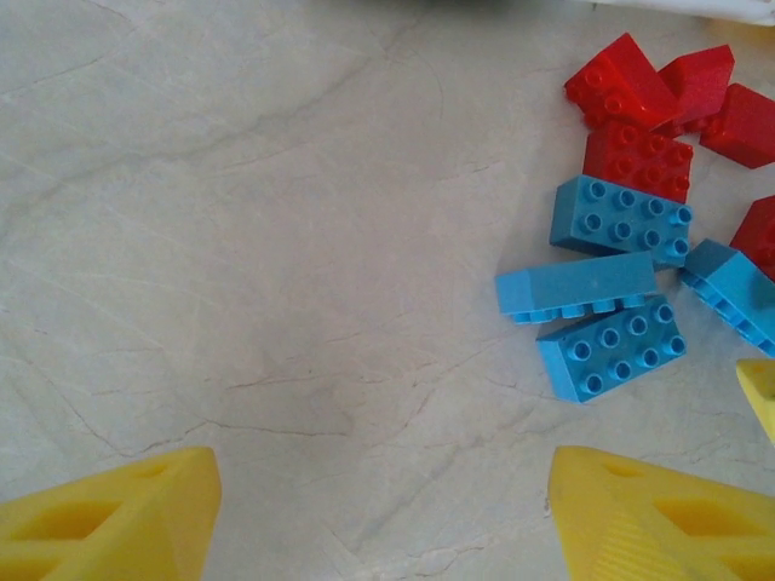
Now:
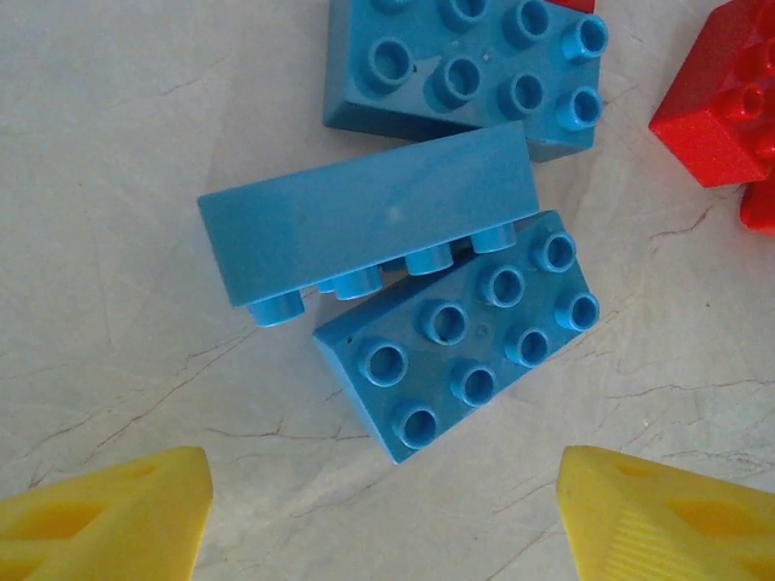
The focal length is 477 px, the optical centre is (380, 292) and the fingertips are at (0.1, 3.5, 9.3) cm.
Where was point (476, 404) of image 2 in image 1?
[622, 380]
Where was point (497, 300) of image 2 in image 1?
[633, 331]
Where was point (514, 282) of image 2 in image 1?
[642, 324]
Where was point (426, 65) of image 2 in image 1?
[607, 224]
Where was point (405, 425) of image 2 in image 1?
[587, 381]
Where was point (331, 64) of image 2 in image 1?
[556, 218]
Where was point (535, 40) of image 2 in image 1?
[656, 216]
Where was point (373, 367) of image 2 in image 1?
[576, 350]
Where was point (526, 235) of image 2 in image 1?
[649, 303]
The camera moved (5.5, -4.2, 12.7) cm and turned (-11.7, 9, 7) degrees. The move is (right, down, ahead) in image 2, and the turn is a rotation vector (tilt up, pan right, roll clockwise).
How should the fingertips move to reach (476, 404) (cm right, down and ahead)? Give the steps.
In image 1: (622, 380)
Lens distortion: small
Without the rotation = (622, 380) rotated by (11.7, -9, -7) degrees = (535, 256)
Parallax in y = 256 − 404 = -148 px
Pixels from centre = 256 − 292 = -36 px
Depth = (focal length × move down − pixels from centre × move ahead) ÷ parallax = (477 × (-4.2) − (-36) × 12.7) ÷ (-148) = (-2003.4 − (-457.2)) ÷ (-148) = -1546.2 ÷ (-148) = 10.4 cm
Right of the camera = (x − centre x) × depth ÷ focal length = (476 − 380) × 10.4 ÷ 477 = 2.1 cm
Down from the camera = (y − centre y) × depth ÷ focal length = (404 − 292) × 10.4 ÷ 477 = 2.4 cm
Offset = (right, down, depth) − fingertips = (2.1, 2.4, 10.4) − (0.1, 3.5, 9.3) = (2.0, -1.1, 1.1) cm
Would closing now pinch that exact spot? maybe
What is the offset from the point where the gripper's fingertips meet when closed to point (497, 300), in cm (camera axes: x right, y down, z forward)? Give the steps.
In image 1: (633, 331)
Lens distortion: small
Without the rotation = (633, 331) rotated by (11.7, -9, -7) degrees = (543, 209)
Parallax in y = 209 − 300 = -91 px
Pixels from centre = 209 − 292 = -83 px
Depth = (focal length × move down − pixels from centre × move ahead) ÷ parallax = (477 × (-4.2) − (-83) × 12.7) ÷ (-91) = (-2003.4 − (-1054.1)) ÷ (-91) = -949.3 ÷ (-91) = 10.4 cm
Right of the camera = (x − centre x) × depth ÷ focal length = (497 − 380) × 10.4 ÷ 477 = 2.6 cm
Down from the camera = (y − centre y) × depth ÷ focal length = (300 − 292) × 10.4 ÷ 477 = 0.2 cm
Offset = (right, down, depth) − fingertips = (2.6, 0.2, 10.4) − (0.1, 3.5, 9.3) = (2.5, -3.3, 1.1) cm
Would closing now pinch that exact spot? no
